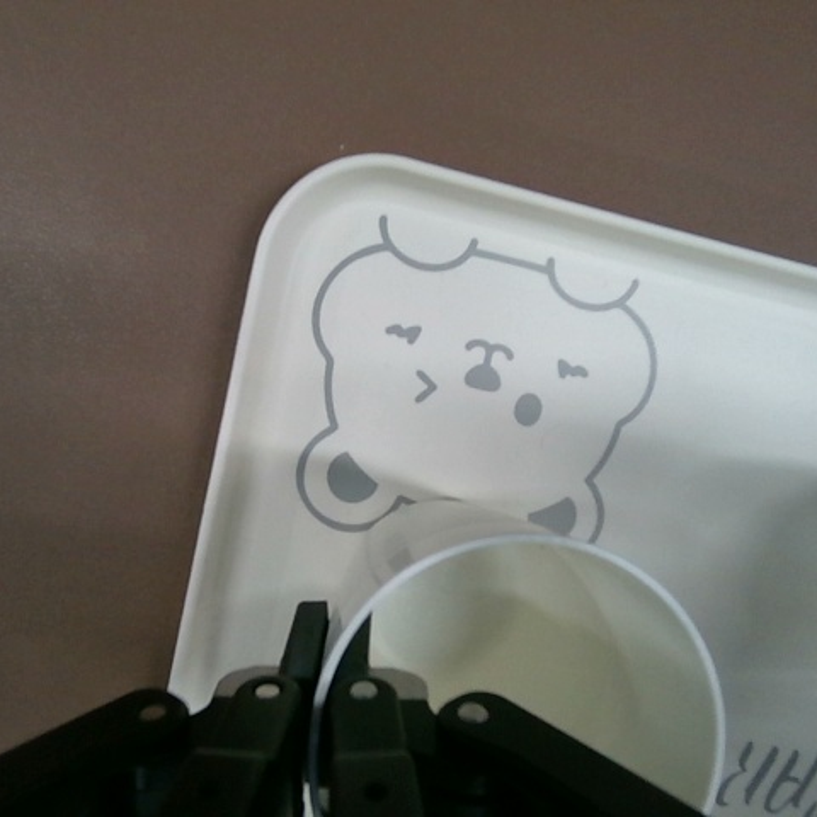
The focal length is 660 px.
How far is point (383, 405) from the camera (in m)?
0.190
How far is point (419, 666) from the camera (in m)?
0.200
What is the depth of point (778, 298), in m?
0.199
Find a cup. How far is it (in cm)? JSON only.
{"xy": [482, 603], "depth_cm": 19.9}
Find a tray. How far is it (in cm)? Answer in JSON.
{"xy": [683, 400], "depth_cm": 19.9}
